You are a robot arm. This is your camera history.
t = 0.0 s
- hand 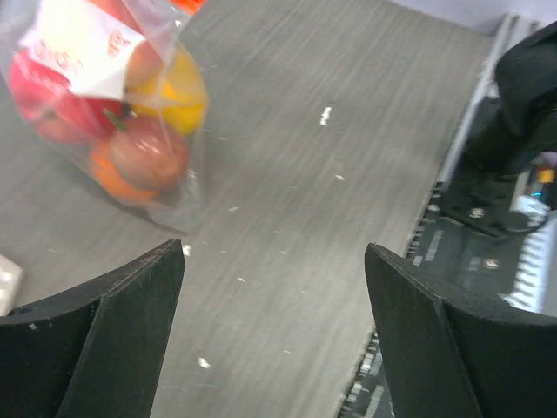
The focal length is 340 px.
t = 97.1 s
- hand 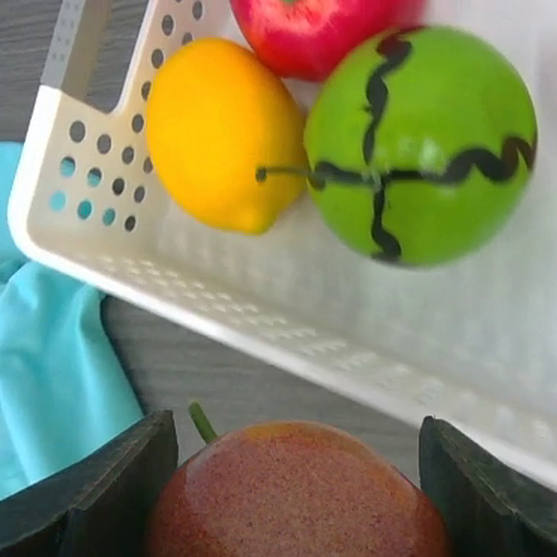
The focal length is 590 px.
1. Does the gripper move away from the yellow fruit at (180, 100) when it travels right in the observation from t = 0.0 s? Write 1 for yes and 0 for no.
1
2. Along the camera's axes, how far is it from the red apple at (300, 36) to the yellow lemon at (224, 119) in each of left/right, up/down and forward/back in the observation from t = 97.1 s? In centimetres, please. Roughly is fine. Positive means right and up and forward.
-3, -3, 1
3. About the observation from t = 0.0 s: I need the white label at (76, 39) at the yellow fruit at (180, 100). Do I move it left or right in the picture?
right
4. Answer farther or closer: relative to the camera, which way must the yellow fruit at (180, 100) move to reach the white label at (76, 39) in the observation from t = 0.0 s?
closer
